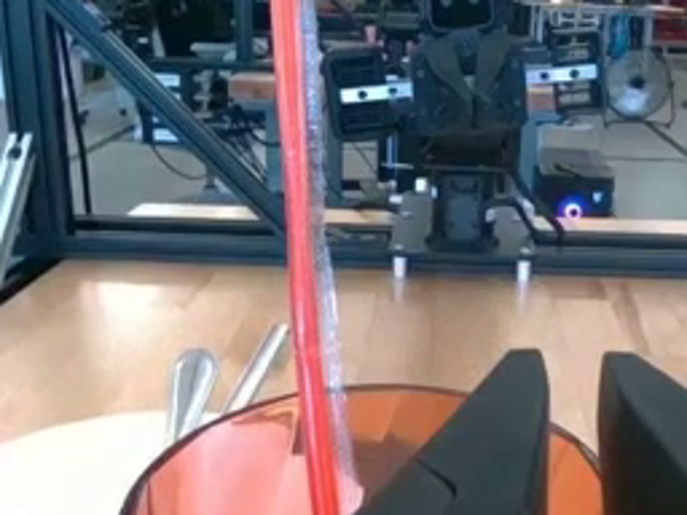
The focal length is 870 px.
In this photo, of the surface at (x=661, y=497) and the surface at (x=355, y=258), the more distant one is the surface at (x=355, y=258).
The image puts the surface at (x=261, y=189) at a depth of 81.6 cm.
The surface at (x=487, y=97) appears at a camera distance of 56.7 cm.
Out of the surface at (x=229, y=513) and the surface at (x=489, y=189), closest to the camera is the surface at (x=229, y=513).
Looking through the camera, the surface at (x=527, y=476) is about 7.0 cm away.
